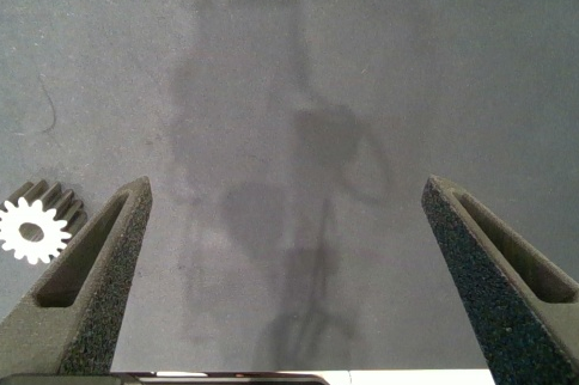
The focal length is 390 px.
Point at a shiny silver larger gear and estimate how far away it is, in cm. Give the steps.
Pixel: (40, 218)
Endpoints: (8, 250), (68, 190)
Size in the image = sqrt((68 - 8)^2 + (250 - 190)^2) = 85 px
True size ≈ 5.5 cm
Depth = focal length * true size / size in the image = 390 * 5.5 / 85 = 25.2 cm
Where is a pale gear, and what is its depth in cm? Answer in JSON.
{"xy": [37, 251], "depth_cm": 25.9}
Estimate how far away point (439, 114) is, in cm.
25.7
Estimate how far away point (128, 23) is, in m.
0.23
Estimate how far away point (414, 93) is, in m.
0.25
